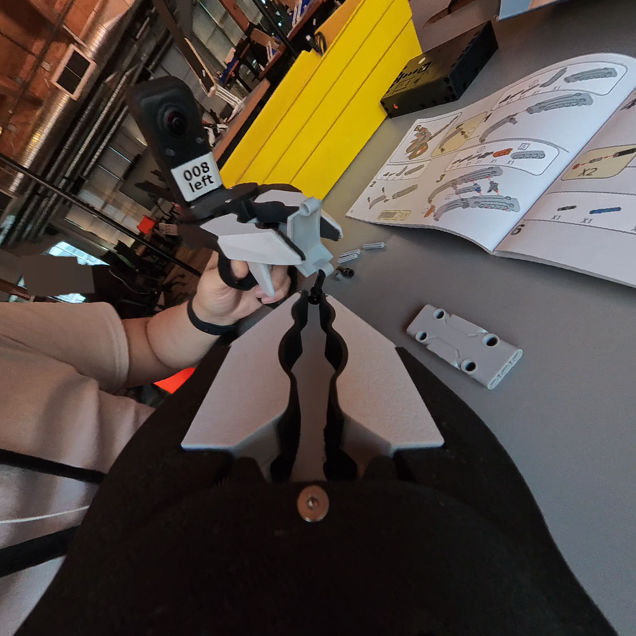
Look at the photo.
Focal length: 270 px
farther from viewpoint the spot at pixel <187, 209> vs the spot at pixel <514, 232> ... spot at pixel <187, 209>
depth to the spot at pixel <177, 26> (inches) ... 53
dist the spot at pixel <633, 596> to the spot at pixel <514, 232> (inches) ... 6
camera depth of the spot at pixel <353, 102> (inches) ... 12
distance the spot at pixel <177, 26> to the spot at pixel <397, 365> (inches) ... 83
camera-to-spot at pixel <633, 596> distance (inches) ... 3
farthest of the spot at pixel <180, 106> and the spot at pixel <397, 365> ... spot at pixel <180, 106>
